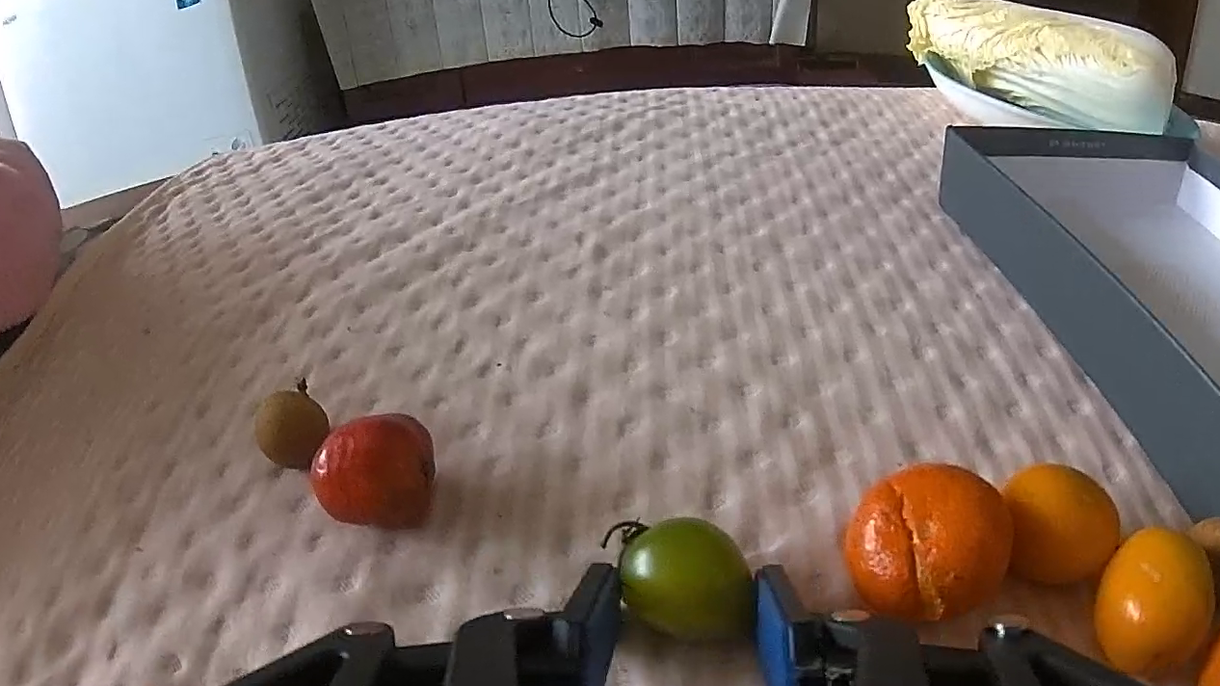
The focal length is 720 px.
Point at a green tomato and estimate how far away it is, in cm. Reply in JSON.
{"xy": [685, 592], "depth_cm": 14.5}
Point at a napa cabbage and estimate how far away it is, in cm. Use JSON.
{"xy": [1047, 57], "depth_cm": 38.2}
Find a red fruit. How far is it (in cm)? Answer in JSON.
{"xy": [372, 471], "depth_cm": 17.7}
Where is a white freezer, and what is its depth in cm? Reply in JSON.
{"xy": [141, 42], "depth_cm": 114.6}
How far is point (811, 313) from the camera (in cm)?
26.4
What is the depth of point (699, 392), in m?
0.233
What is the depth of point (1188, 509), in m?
0.182
